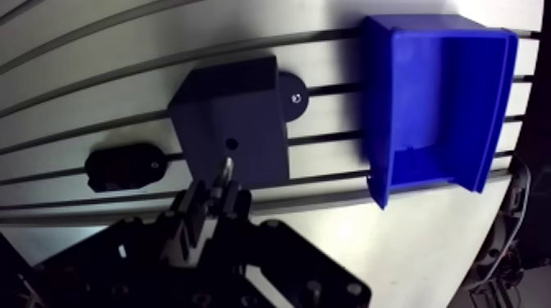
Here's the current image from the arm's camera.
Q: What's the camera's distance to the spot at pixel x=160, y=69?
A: 255 mm.
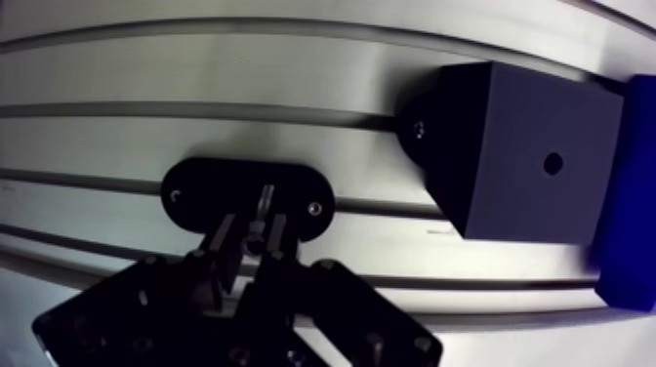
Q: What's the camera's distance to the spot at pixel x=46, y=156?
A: 212 mm.
